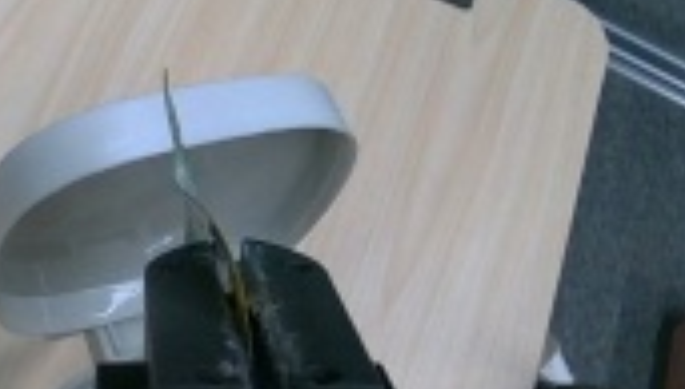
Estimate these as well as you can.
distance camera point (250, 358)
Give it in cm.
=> That's 8.9 cm.
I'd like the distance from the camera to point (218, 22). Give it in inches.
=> Approximately 15.2 in.
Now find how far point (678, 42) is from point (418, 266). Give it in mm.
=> Straight line: 1276 mm.
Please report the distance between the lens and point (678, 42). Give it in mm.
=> Estimated at 1522 mm.
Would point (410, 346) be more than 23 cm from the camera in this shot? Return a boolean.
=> true
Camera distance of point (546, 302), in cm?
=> I'd say 38.5 cm.
